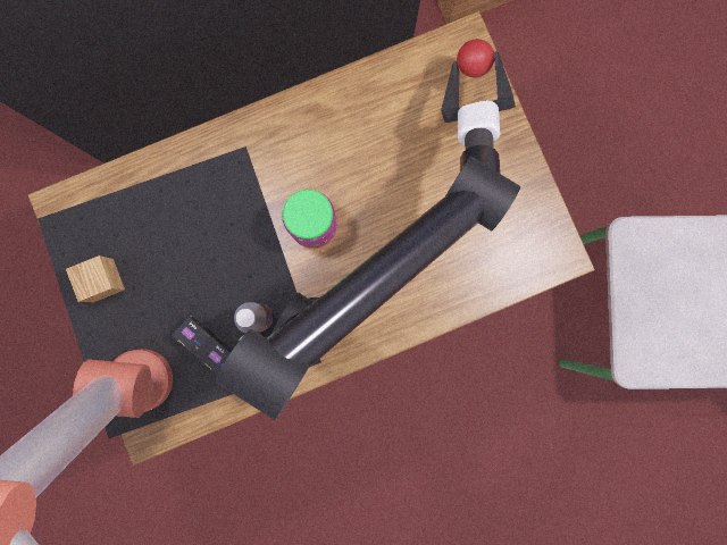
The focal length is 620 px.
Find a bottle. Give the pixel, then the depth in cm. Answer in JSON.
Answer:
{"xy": [253, 317], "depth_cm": 100.0}

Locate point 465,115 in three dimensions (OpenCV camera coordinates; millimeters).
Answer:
(158, -244, 957)

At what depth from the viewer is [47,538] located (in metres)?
1.971

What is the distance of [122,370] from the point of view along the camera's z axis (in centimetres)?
97.0

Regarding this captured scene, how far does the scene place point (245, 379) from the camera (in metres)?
0.694

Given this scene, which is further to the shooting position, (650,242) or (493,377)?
(493,377)

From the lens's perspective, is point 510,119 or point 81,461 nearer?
point 510,119

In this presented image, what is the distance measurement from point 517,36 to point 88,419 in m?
1.832

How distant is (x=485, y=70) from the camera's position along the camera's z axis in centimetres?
104.4

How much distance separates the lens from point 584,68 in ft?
6.838

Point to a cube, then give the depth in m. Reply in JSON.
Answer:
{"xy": [94, 279], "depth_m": 1.077}

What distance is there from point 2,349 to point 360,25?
5.010 feet

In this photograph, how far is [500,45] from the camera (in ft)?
6.851

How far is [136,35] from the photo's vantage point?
1198mm

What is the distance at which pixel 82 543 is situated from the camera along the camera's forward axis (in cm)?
197.1

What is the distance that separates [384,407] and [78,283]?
1.164 m

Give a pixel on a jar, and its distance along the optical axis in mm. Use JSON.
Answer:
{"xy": [309, 218], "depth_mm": 1021}

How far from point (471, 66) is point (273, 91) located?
2.706ft

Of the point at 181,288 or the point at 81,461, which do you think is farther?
the point at 81,461

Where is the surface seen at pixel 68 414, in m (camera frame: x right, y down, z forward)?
(-0.393, 0.190, 0.824)
